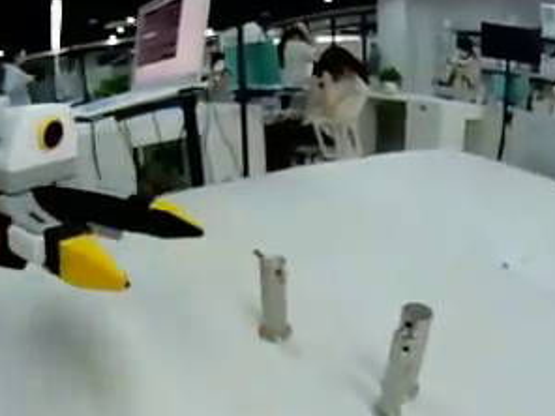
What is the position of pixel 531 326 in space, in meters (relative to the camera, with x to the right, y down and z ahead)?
(0.227, 0.094, 0.290)

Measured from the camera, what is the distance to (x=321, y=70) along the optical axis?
7.642 ft

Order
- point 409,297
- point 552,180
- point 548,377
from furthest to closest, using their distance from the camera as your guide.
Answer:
point 552,180, point 409,297, point 548,377

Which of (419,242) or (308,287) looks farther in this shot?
(419,242)

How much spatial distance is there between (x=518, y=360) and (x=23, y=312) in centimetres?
45.0

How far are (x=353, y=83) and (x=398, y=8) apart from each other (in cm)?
393.9

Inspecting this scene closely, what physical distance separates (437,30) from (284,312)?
597.8 cm

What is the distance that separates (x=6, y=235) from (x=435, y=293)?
370 mm

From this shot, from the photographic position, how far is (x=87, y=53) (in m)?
4.986

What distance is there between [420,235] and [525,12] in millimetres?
5583

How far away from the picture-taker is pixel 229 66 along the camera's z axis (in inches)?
80.54

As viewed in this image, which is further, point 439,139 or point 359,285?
point 439,139

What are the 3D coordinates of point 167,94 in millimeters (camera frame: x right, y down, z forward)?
(-201, -219, 712)

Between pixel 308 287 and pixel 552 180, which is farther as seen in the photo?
pixel 552 180

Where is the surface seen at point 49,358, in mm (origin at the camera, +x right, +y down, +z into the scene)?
(-182, 114, 263)

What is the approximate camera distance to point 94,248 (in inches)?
8.71

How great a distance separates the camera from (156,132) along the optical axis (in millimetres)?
1919

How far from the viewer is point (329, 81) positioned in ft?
7.553

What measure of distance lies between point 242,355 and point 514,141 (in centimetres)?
102.9

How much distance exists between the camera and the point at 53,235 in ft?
0.719

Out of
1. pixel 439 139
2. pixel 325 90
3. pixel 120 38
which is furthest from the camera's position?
pixel 120 38

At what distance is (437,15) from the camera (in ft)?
16.507

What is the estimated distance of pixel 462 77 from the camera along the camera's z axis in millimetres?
4259
